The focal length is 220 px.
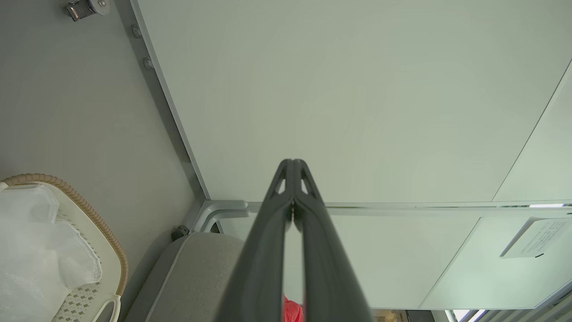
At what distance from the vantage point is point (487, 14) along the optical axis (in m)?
0.503

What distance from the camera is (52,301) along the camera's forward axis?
36.8 centimetres

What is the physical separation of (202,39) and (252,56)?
0.477 feet

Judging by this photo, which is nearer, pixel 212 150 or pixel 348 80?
pixel 348 80

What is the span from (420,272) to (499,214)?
492 millimetres

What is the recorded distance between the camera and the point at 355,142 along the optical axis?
0.765m

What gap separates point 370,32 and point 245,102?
1.342ft

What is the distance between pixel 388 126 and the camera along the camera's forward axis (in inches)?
27.95

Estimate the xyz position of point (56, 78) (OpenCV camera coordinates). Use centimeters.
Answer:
(-51.3, -20.4, 44.8)

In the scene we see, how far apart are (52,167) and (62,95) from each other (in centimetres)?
16.7

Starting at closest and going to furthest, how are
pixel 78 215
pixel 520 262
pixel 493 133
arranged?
pixel 78 215 → pixel 493 133 → pixel 520 262

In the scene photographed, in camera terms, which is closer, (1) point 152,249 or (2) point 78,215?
(2) point 78,215

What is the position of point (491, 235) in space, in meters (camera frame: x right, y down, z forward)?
(0.918, 0.295, 0.929)

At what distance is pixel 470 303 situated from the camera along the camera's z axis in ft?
4.162

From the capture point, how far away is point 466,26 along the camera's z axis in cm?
52.5

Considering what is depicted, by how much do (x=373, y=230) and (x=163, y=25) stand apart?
1.074 meters

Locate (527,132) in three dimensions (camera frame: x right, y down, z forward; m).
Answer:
(0.790, -0.124, 0.666)

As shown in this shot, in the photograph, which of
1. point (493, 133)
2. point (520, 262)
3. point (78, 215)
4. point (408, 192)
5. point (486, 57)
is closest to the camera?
point (78, 215)

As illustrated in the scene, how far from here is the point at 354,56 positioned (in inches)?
23.88

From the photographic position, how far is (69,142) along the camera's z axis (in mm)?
476

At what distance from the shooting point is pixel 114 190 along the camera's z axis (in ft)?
1.944

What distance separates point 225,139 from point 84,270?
0.520 metres
